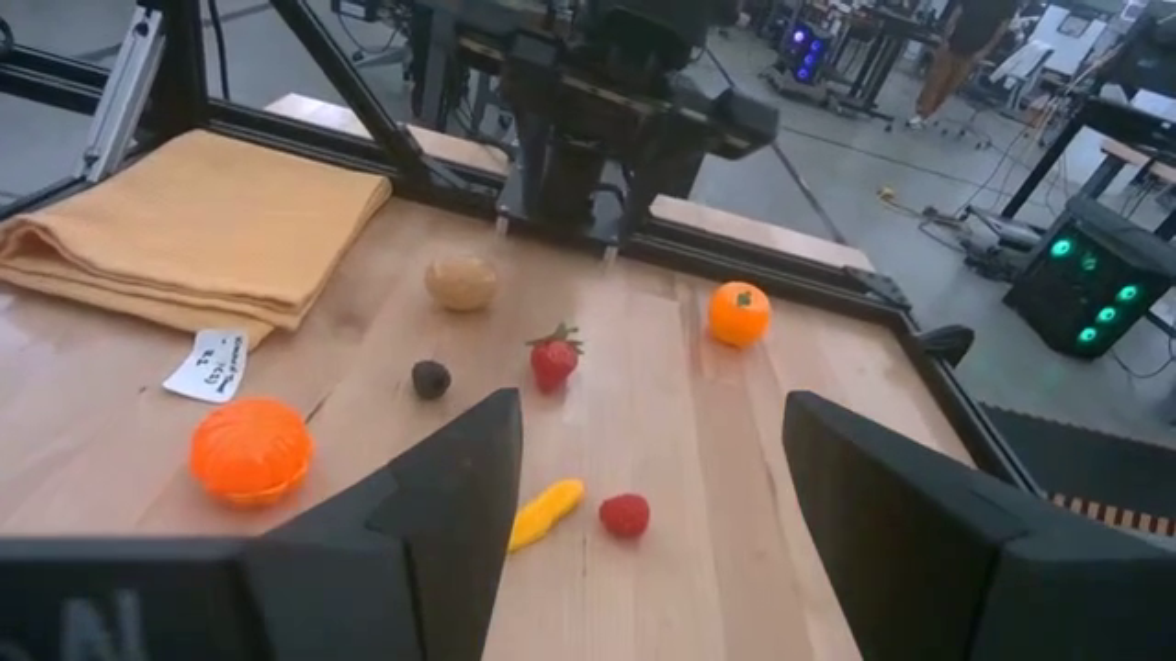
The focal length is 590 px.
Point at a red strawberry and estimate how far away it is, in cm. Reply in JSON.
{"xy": [627, 507], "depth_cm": 32.3}
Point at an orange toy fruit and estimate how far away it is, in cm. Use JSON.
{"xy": [250, 439], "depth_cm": 27.5}
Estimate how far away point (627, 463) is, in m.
0.372
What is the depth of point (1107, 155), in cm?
322.8
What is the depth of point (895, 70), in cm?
519.3
